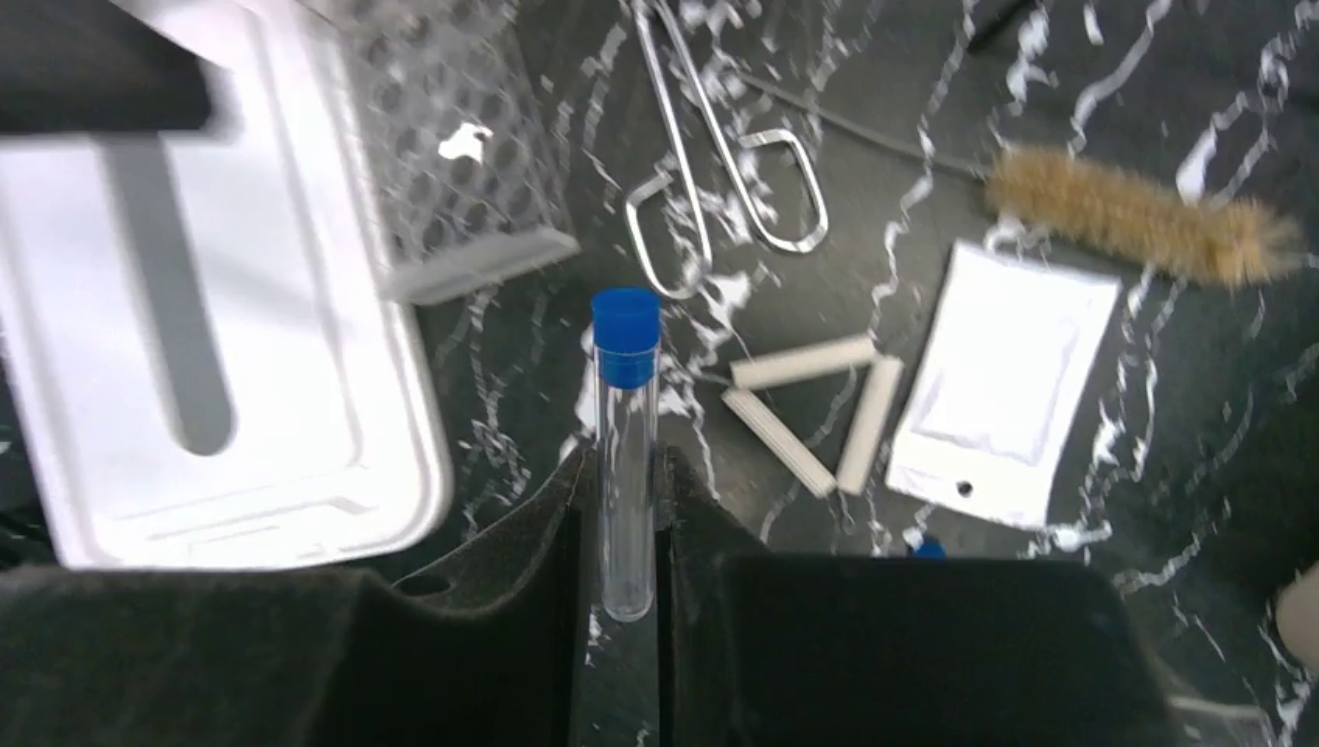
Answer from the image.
To make the blue-capped tube located at x=624, y=307 as far from the camera as the white pouch located at x=1024, y=310, which way would the blue-capped tube located at x=624, y=307 need to move, away from the camera or toward the camera? -> away from the camera
If a cursor that belongs on the white pouch located at x=1024, y=310 sat on the long thin metal scissors located at x=798, y=241 instead, which way would it be off, right or left? -> left
Is the list [the blue-capped tube located at x=624, y=307, the white pouch located at x=1024, y=310] already sorted by image x from smallest to largest, with x growing rightward? -> yes
